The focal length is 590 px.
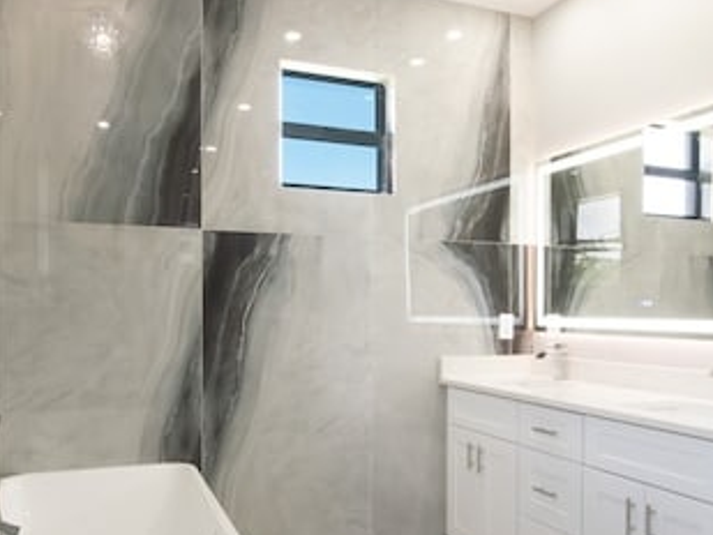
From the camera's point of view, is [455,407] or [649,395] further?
[455,407]

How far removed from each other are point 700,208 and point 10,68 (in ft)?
9.76

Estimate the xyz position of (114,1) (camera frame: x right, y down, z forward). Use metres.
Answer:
(-1.07, -1.16, 2.75)

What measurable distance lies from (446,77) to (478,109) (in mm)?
254

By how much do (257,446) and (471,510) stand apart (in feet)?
3.59

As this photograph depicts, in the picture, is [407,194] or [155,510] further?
[407,194]

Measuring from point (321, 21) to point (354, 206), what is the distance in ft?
3.04

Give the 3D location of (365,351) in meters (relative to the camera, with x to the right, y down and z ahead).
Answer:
(0.05, 0.45, 3.01)

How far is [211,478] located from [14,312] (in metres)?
1.11

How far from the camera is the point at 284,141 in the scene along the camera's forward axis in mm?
3012

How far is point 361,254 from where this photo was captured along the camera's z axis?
3.05m

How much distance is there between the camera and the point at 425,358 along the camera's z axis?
3117 millimetres

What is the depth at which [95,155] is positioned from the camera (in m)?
2.65

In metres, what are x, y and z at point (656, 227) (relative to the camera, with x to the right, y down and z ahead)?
(1.39, -0.17, 2.76)

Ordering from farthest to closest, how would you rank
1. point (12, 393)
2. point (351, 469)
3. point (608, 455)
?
point (351, 469), point (12, 393), point (608, 455)

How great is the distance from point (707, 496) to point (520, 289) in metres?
1.74

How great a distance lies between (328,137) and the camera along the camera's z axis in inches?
123

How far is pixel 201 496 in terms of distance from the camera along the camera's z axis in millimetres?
2104

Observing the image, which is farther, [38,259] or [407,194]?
[407,194]

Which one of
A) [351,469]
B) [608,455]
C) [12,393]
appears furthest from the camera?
[351,469]

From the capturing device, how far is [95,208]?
2.63 m

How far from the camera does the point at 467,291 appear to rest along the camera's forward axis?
324 cm

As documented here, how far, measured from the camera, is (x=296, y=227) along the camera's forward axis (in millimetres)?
2951
